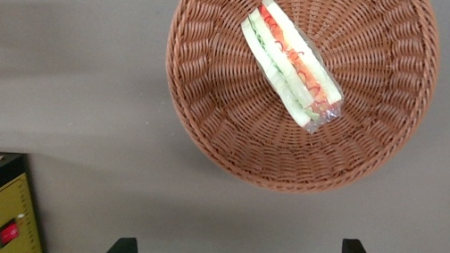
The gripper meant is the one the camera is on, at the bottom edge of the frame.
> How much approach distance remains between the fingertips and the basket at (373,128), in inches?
10 in in the pointing direction.
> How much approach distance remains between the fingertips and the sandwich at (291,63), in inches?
7 in in the pointing direction.
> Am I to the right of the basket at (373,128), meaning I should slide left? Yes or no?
no
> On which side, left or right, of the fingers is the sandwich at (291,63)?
Should be right.
